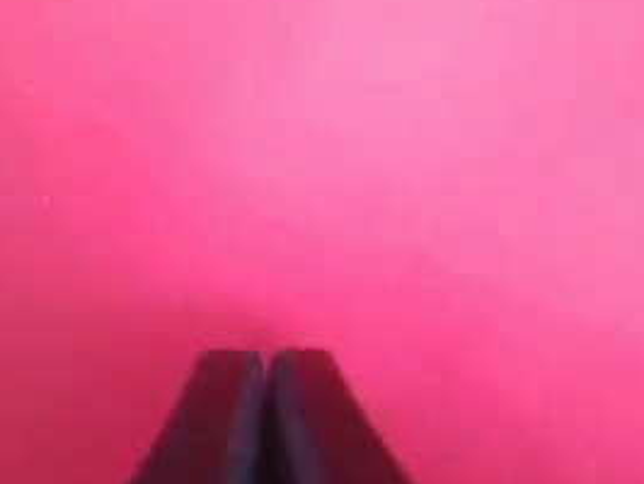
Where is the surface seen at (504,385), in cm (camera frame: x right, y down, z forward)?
(1.8, 1.4, 12.2)

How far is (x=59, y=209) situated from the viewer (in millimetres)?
136

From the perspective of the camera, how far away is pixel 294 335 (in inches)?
5.02

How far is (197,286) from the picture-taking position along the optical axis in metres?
0.131

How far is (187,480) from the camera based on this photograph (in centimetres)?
9.2

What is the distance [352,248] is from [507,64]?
1.00 inches

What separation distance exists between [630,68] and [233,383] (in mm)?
51

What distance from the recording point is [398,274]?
0.126 metres

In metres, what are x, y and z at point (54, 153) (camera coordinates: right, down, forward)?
(-0.031, -0.010, 0.137)

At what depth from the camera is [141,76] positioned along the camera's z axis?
136 millimetres

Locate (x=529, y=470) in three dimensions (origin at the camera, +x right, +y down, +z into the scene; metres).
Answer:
(0.020, 0.022, 0.121)

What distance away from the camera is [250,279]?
129 millimetres

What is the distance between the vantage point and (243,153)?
0.131 metres

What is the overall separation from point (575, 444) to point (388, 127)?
0.037 meters

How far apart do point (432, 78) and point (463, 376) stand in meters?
0.031

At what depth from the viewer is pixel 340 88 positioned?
129 mm

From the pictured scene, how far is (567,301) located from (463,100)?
0.076 feet
